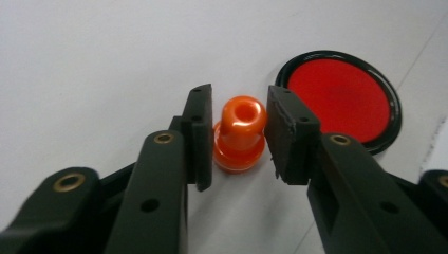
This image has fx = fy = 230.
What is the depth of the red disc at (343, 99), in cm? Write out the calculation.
Actual size ≈ 5.4 cm
Endpoints: (313, 60), (373, 138)
Apparent size = √((373 - 313)² + (138 - 60)²) = 98 px
Depth = focal length · actual size / apparent size = 230 · 5.4 / 98 = 12.7 cm
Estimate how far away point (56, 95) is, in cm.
12.9
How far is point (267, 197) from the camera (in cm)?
10.8
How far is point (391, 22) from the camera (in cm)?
17.3
